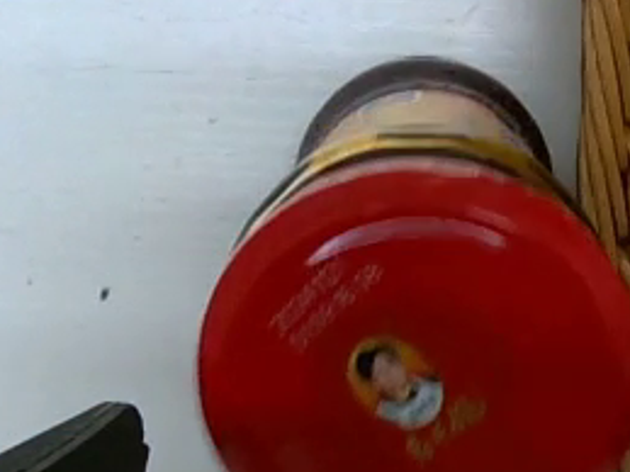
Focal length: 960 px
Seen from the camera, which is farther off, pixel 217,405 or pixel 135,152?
pixel 135,152
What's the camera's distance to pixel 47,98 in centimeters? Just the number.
27.0
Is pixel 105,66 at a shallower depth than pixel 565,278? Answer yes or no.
No
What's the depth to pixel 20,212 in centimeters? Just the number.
28.1
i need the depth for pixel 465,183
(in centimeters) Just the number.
13.0
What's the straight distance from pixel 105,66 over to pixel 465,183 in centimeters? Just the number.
16.0
